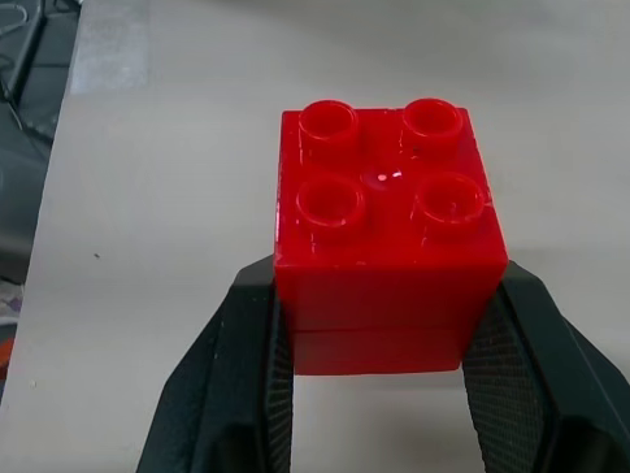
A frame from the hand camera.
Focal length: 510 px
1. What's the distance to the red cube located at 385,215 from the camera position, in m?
Approximately 0.073 meters.
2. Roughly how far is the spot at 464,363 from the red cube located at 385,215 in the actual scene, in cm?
Approximately 3.2 centimeters.
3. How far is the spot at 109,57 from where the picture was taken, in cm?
Approximately 19.9 centimeters.
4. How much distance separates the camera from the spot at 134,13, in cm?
Approximately 21.3 centimeters.
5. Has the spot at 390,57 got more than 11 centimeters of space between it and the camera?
Yep.
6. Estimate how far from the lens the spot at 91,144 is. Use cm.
Approximately 17.4 centimeters.
